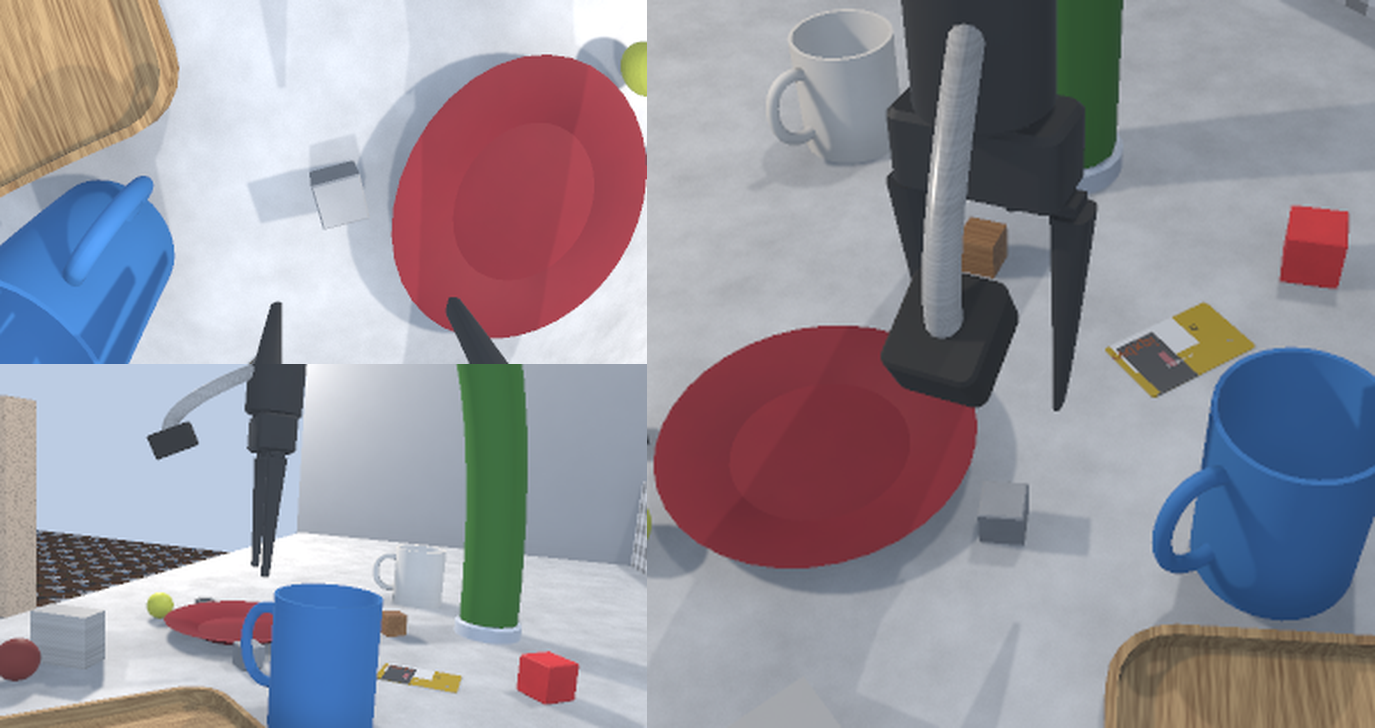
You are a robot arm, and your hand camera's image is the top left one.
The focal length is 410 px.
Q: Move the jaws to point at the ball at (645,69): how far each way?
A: 18.1 centimeters to the right, 9.5 centimeters up.
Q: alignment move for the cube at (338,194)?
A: 0.2 centimeters to the left, 1.0 centimeters up.
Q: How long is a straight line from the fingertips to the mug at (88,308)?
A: 10.9 centimeters.
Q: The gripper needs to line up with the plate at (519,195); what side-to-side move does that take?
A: 11.6 centimeters to the right.
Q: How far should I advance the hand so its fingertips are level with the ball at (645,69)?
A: 7.3 centimeters.
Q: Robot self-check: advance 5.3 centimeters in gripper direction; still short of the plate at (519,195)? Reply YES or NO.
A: YES.
